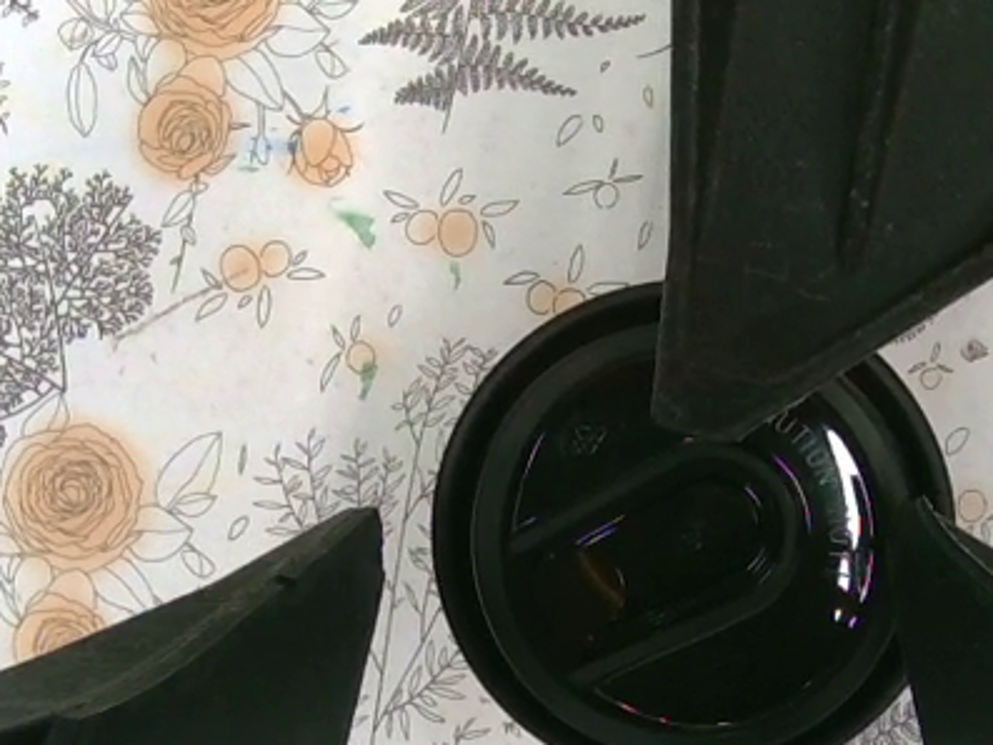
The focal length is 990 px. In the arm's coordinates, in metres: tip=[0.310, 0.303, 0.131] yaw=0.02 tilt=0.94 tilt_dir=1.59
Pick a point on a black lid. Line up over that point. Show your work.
Black lid: at (669, 601)
Where the gripper would land: (635, 528)
Offset right in the image ≈ 0.006 m
Offset up in the image ≈ -0.011 m
Image right, in the arm's axes = (cos(yaw), sin(yaw)) = (cos(0.02), sin(0.02)) = (1.000, 0.020)
Image up, in the arm's axes = (-sin(yaw), cos(yaw)) = (-0.020, 1.000)
Move = offset right × image right + offset up × image up = 0.006 × (1.000, 0.020) + (-0.011) × (-0.020, 1.000) = (0.006, -0.011) m
Goal = tip + move = (0.310, 0.303) + (0.006, -0.011) = (0.316, 0.292) m
Distance to move = √(0.006² + (-0.011)²) = 0.013 m
Already lined up (within 0.02 m)? 0.013 < 0.02, so yes
